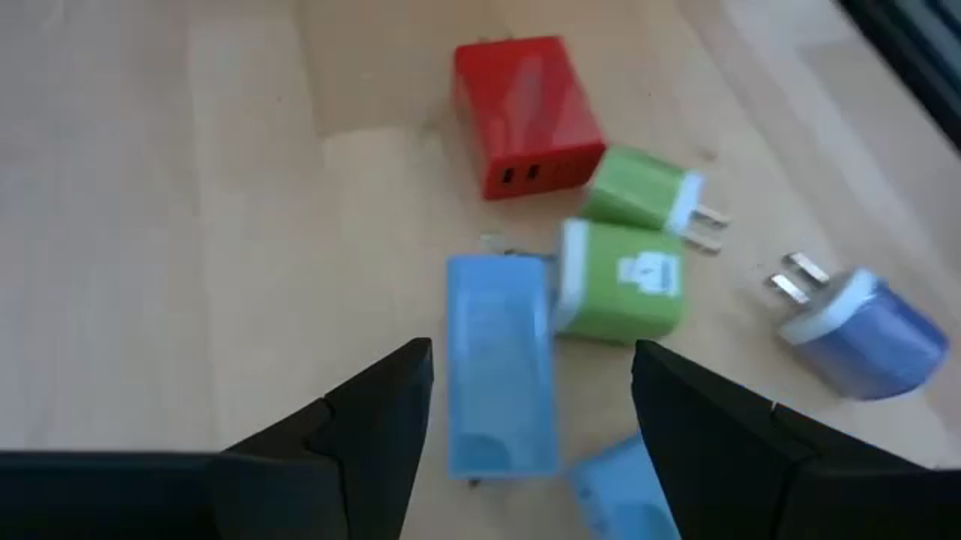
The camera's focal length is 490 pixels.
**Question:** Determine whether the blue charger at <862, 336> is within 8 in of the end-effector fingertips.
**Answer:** Yes.

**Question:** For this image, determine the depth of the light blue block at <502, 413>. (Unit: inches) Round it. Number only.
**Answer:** 5

